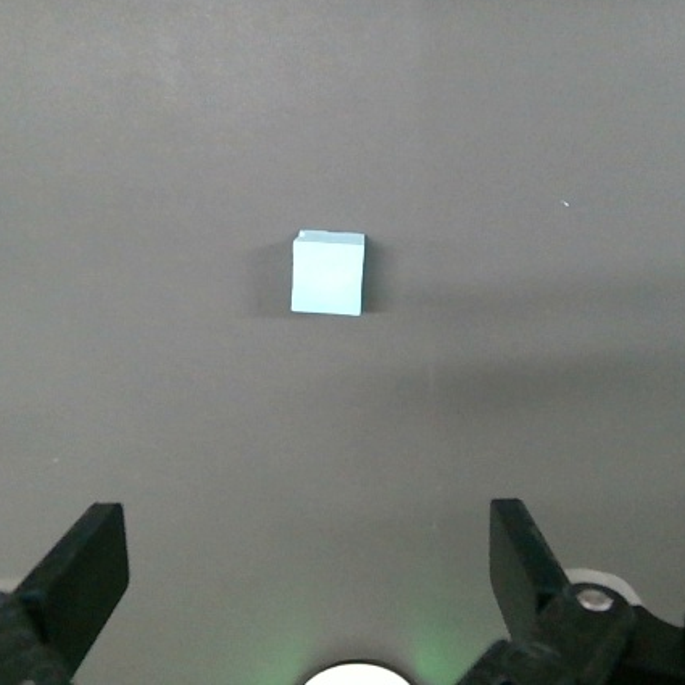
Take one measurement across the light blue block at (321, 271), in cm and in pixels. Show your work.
True size ≈ 5.6 cm
Endpoints: (294, 270), (361, 274)
Size in pixels = sqrt((361 - 294)^2 + (274 - 270)^2) = 67 px
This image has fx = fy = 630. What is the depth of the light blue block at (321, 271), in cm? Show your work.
Distance = focal length * true size / size in pixels = 630 * 5.6 / 67 = 52.7 cm
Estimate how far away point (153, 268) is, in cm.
57.1
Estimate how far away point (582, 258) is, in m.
0.564
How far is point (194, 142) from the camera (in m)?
0.544
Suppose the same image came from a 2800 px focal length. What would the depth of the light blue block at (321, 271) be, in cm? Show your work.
Distance = focal length * true size / size in pixels = 2800 * 5.6 / 67 = 234.0 cm
